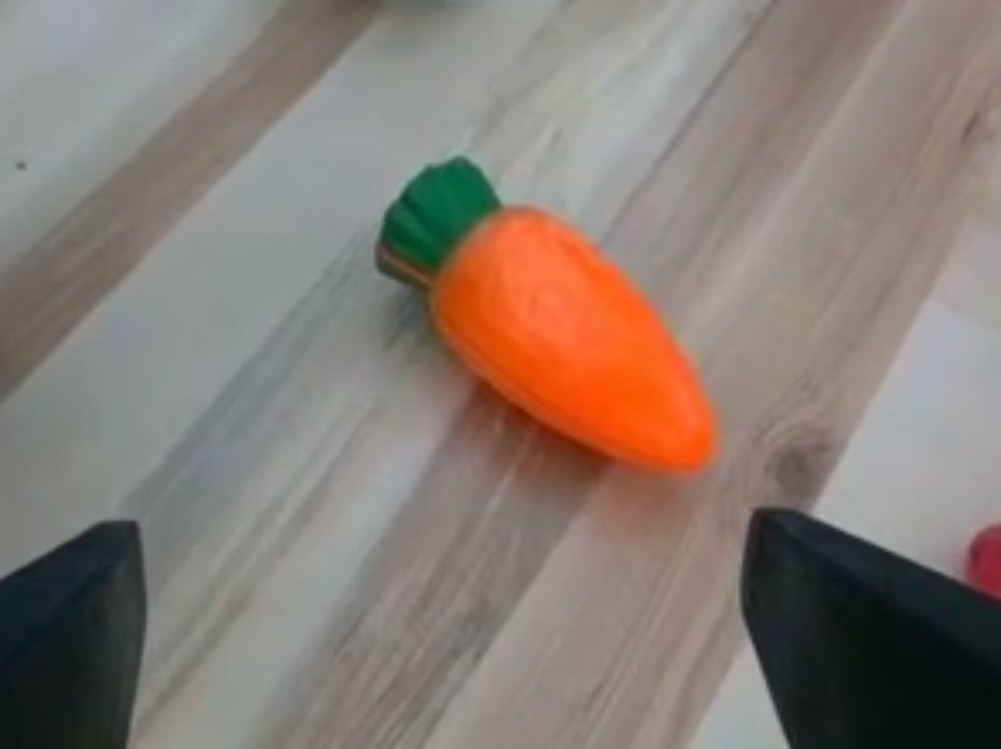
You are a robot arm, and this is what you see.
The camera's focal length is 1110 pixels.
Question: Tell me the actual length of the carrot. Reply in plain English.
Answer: That's around 0.092 m.

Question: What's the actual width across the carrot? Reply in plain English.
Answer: 0.038 m wide.

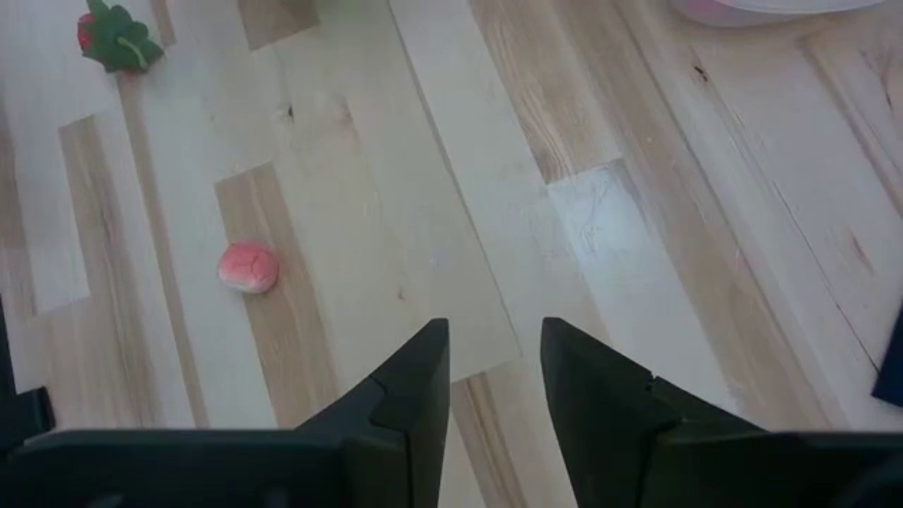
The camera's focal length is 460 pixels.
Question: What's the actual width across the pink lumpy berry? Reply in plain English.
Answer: 0.029 m wide.

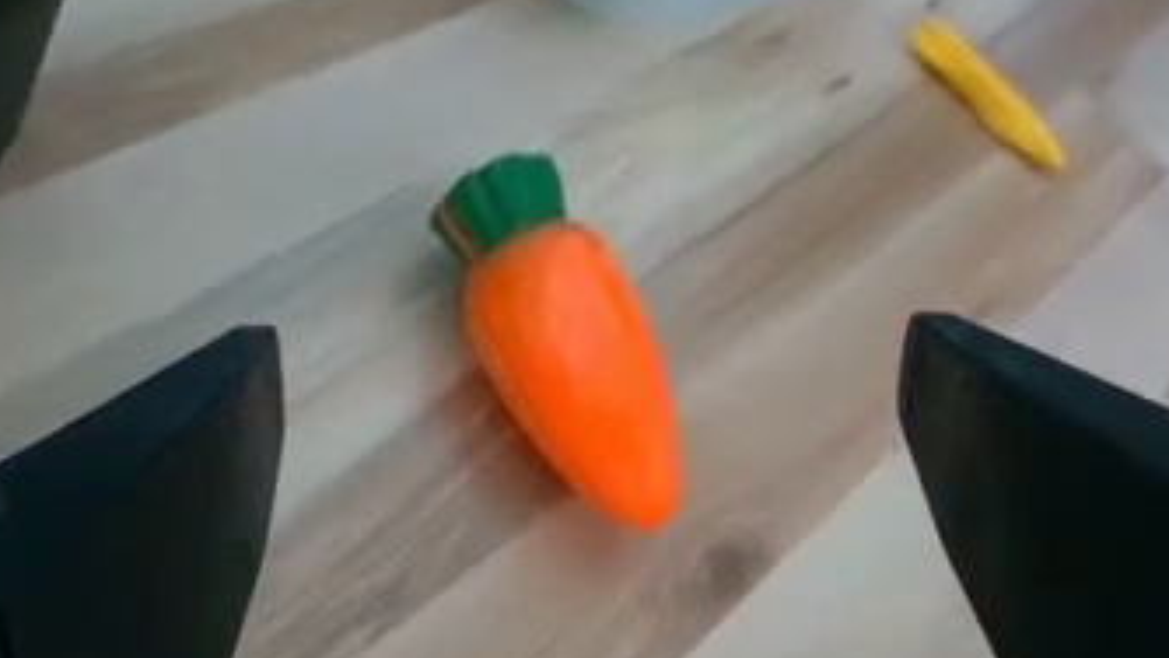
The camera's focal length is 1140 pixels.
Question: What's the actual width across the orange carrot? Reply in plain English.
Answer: 0.040 m wide.

